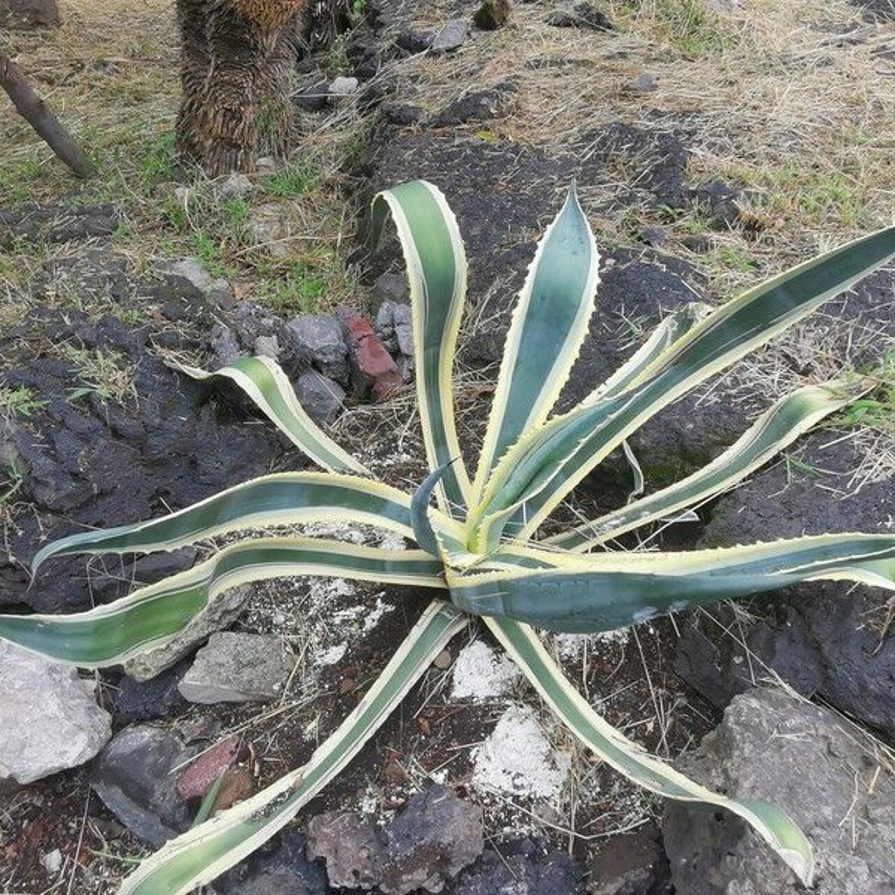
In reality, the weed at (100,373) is 0.12 metres wide.
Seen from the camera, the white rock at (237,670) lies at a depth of 1.85 metres.
